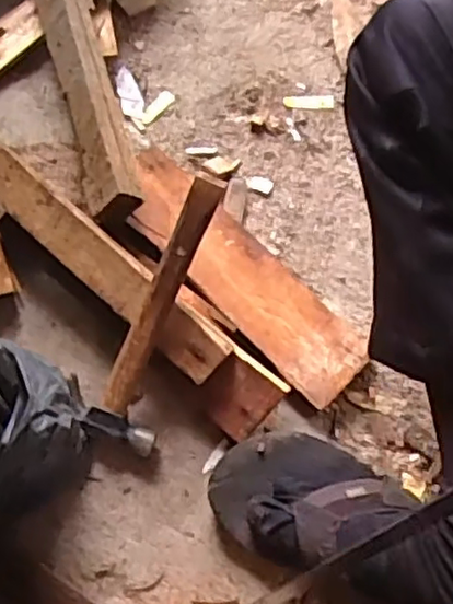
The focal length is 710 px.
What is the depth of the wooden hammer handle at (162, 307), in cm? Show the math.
Endpoints: (213, 178), (111, 411)
Real size ≈ 22.0 cm
Size in pixels = √((213 - 111)² + (411 - 178)²) = 254 px
Depth = focal length · real size / size in pixels = 710 · 22.0 / 254 = 61.5 cm
